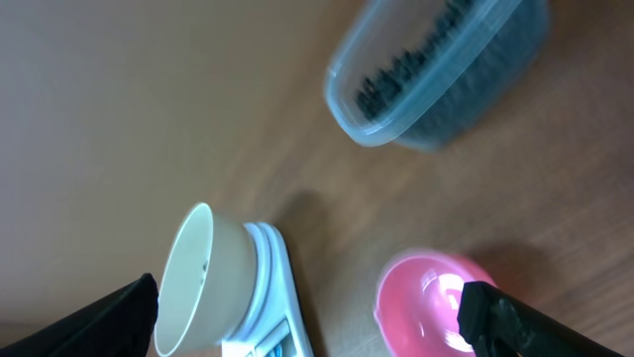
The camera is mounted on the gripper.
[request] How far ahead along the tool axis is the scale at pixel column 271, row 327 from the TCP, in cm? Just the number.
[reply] 15.7
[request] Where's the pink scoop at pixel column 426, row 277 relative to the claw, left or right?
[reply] right
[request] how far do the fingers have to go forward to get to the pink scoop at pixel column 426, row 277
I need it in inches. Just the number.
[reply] 3.6
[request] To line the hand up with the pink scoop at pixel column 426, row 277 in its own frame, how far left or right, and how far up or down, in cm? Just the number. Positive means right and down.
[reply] 7.2, 7.3
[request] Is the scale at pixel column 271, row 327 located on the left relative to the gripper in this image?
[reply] yes
